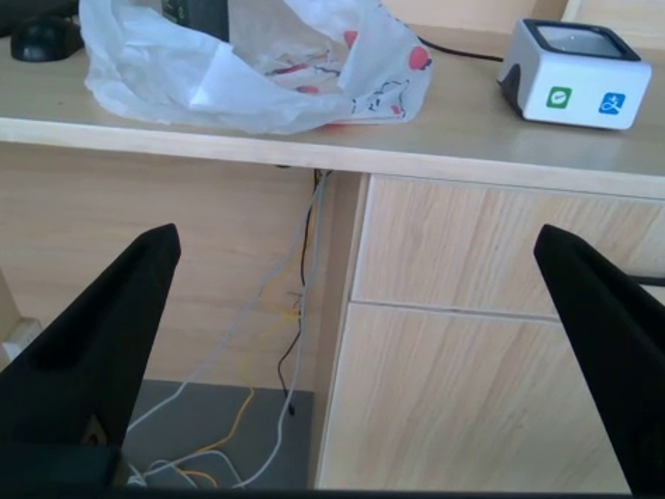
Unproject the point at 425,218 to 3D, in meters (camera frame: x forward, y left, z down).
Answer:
(0.370, -0.075, -0.025)

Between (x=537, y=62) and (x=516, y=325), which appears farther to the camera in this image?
(x=516, y=325)

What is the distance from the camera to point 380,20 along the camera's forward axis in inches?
16.31

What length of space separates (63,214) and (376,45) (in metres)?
0.762

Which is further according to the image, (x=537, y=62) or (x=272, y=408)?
(x=272, y=408)

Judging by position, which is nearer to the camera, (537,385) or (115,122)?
(115,122)

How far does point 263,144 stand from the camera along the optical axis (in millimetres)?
323

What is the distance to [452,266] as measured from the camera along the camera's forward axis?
15.77 inches

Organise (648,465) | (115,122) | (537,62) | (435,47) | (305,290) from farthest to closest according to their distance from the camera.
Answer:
(305,290), (435,47), (537,62), (115,122), (648,465)

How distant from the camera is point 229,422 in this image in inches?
43.09

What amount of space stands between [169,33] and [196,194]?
634 mm

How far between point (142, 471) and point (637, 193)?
3.592 ft

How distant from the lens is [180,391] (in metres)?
1.144

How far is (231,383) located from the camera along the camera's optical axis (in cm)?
116.5

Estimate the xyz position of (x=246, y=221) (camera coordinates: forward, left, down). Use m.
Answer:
(0.886, 0.166, -0.054)

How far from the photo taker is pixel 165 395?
113.7 centimetres

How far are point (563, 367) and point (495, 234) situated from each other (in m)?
0.206

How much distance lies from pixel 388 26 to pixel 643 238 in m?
0.284

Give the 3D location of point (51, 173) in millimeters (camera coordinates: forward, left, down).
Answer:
(837, 520, -140)

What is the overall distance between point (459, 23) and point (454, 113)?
40.7 cm

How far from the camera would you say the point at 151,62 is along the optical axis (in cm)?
24.9

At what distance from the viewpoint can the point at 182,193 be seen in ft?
2.805

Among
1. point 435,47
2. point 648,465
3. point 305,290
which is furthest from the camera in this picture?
point 305,290
